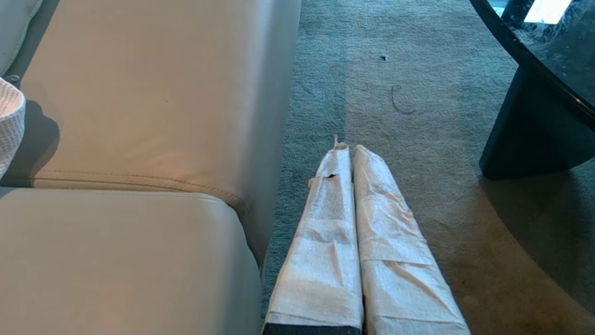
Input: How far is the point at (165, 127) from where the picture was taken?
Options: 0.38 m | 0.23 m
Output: 0.38 m
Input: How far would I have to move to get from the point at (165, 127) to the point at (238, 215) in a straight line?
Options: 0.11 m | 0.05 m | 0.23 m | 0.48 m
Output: 0.11 m
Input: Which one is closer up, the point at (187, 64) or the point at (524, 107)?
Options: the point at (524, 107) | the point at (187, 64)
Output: the point at (187, 64)
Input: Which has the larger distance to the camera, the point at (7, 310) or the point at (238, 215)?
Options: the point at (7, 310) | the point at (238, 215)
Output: the point at (238, 215)
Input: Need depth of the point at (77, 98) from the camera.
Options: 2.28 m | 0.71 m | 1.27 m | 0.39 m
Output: 0.39 m
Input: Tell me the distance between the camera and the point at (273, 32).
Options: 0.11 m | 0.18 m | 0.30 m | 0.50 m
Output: 0.50 m
